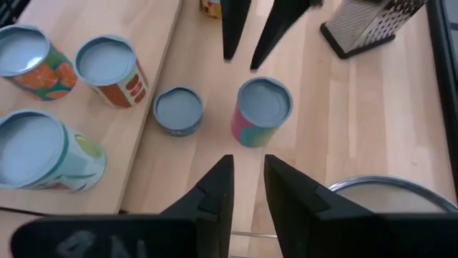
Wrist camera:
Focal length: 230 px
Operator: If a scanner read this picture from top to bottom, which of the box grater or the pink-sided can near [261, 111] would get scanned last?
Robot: the pink-sided can
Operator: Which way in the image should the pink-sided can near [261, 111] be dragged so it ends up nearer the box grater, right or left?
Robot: right
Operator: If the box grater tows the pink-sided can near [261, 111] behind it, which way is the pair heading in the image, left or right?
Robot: right
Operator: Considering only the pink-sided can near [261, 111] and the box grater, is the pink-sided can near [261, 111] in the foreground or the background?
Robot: the foreground
